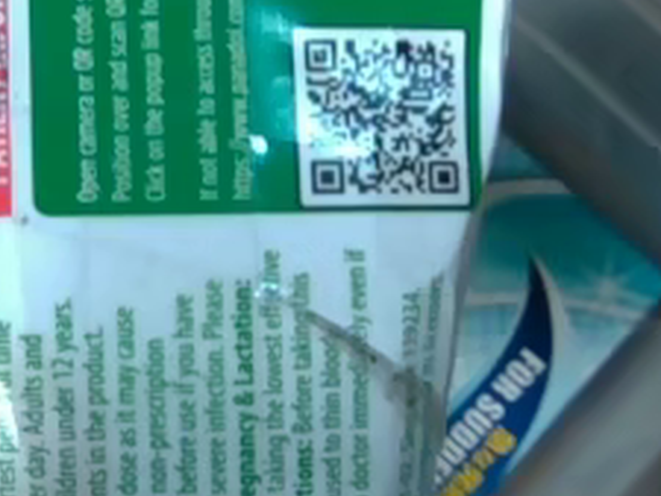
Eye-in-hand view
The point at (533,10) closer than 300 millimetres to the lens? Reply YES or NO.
YES.
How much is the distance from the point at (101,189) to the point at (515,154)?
Approximately 183 millimetres.
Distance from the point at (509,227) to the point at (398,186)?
Approximately 172 millimetres.
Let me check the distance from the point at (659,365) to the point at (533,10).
Approximately 87 millimetres.
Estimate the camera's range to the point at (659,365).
Approximately 230 millimetres.
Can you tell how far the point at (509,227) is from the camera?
Approximately 237 millimetres.
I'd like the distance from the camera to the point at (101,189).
Approximately 65 millimetres.
